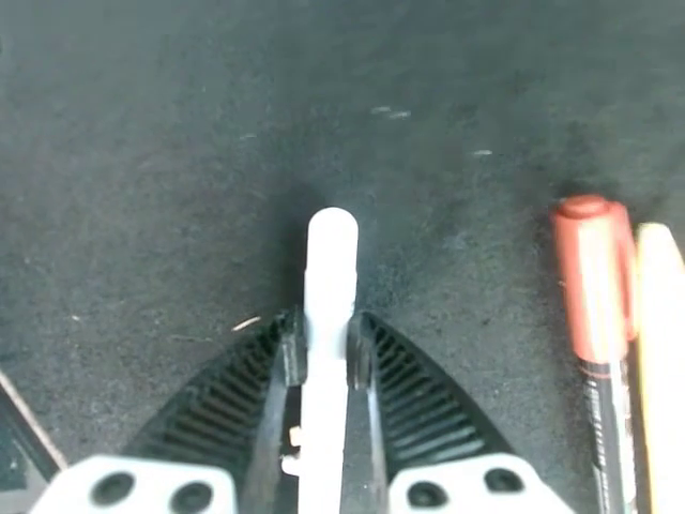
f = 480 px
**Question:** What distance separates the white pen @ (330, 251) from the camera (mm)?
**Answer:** 129 millimetres

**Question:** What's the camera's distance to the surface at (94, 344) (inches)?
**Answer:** 5.5 inches

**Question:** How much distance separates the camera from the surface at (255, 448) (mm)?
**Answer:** 89 millimetres

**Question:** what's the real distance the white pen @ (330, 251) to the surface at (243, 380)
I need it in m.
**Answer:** 0.041 metres

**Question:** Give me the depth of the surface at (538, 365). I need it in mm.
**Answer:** 145 millimetres

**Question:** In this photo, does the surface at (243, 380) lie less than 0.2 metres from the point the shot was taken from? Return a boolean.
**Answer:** true

